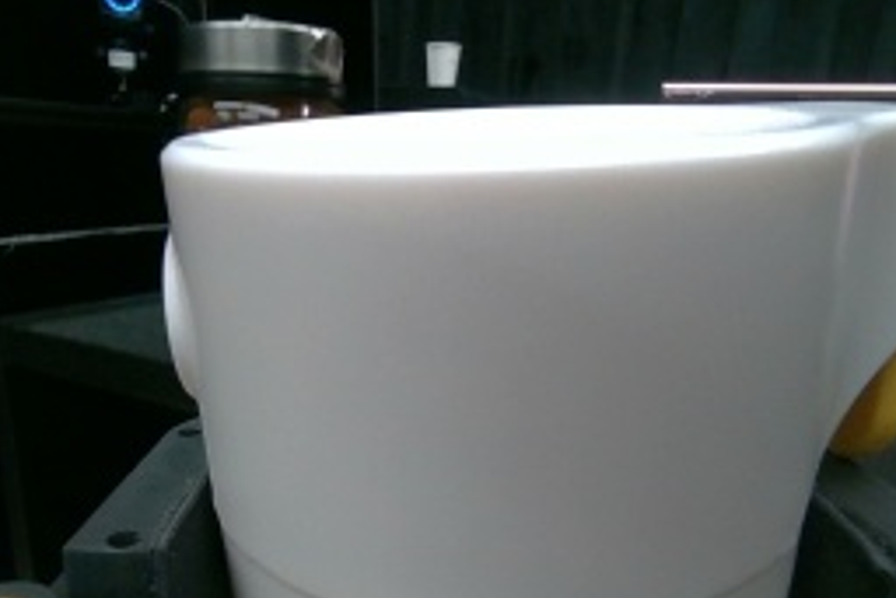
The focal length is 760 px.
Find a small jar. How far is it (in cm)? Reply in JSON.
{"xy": [257, 68], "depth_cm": 23.7}
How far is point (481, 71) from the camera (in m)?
2.00
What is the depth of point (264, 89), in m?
0.24
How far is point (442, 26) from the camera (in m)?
2.00
